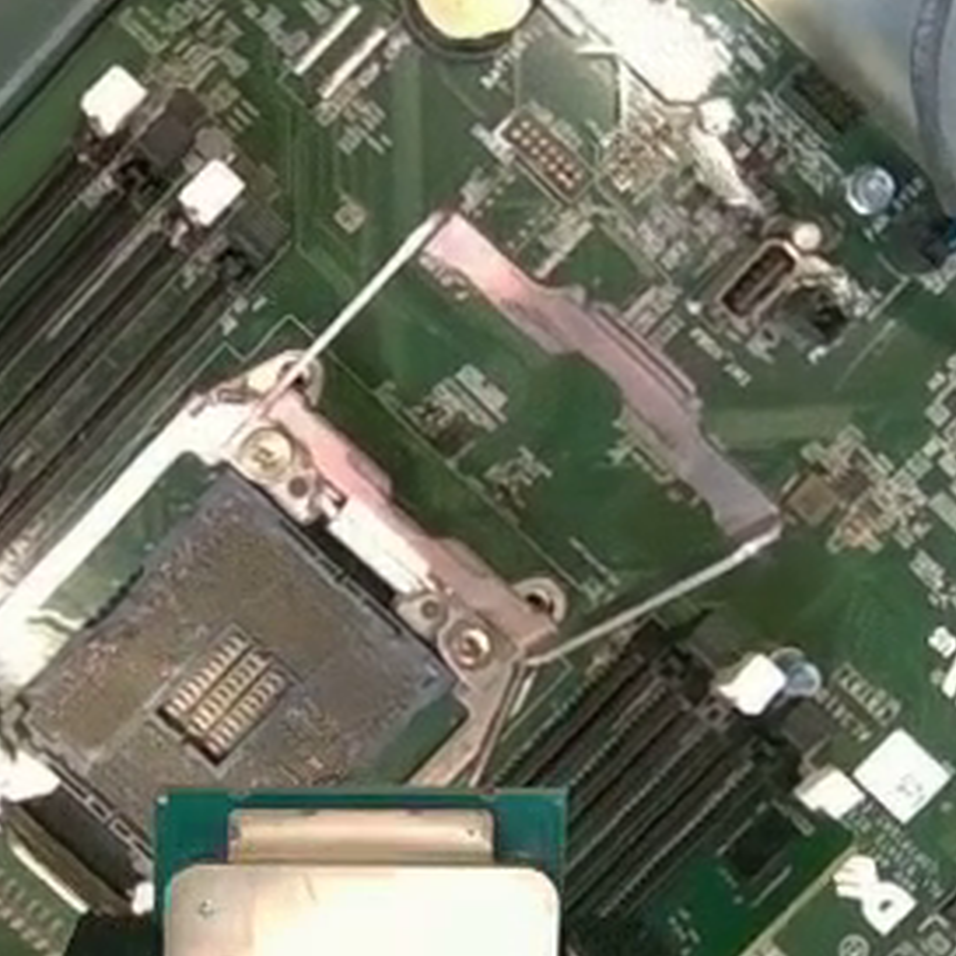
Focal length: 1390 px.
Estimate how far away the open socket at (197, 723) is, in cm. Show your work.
True size ≈ 7.1 cm
Endpoints: (71, 857), (353, 560)
Size in the image = √((353 − 71)² + (857 − 560)²) = 410 px
Distance = focal length × true size ÷ size in the image = 1390 × 7.1 ÷ 410 = 24.1 cm
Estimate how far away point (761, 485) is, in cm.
23.4
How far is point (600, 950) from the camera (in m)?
0.137
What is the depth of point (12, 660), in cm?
23.4
